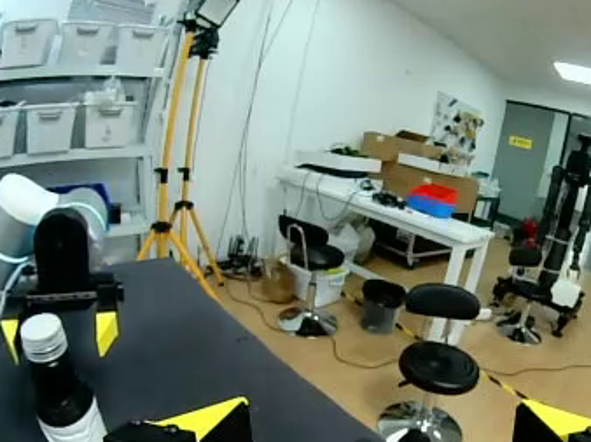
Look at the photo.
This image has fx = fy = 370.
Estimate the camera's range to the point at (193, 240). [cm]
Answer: 257.5 cm.
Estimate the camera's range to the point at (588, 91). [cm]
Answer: 328.1 cm.
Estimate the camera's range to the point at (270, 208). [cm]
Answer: 291.3 cm.
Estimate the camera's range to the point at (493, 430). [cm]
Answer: 121.2 cm.
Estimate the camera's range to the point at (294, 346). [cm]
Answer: 184.3 cm.
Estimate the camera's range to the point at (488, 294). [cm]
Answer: 267.9 cm.
